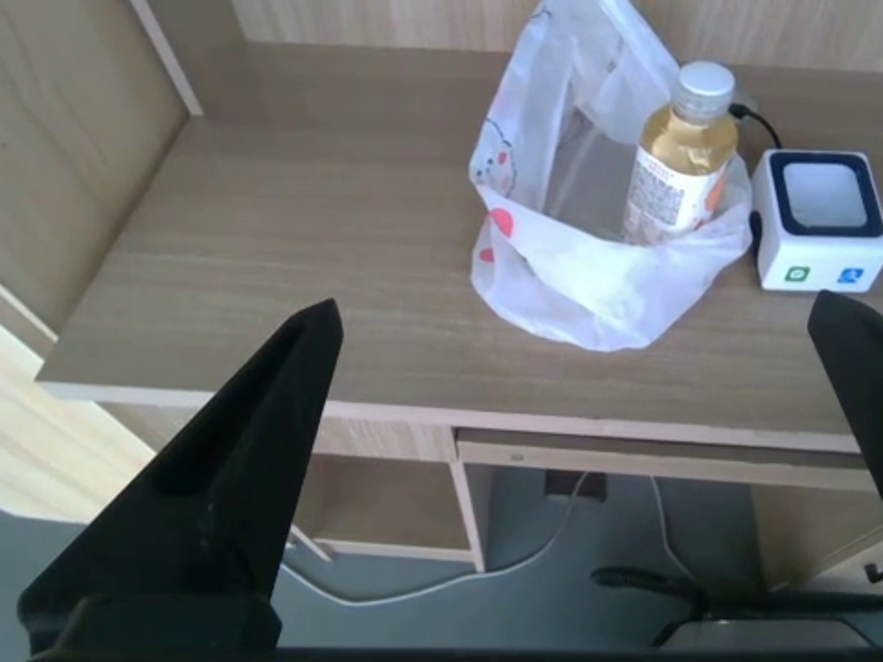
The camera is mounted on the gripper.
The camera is 0.403 m above the work surface.
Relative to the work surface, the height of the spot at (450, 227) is 0.000 m.
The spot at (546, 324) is 0.041 m above the work surface.
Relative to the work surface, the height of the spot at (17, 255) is 0.044 m.
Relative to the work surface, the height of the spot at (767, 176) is 0.062 m.
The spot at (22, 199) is 0.069 m above the work surface.
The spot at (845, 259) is 0.042 m above the work surface.
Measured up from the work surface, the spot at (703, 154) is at 0.132 m.
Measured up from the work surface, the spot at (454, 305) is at 0.000 m.
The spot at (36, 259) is 0.031 m above the work surface.
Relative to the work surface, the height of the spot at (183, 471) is 0.323 m.
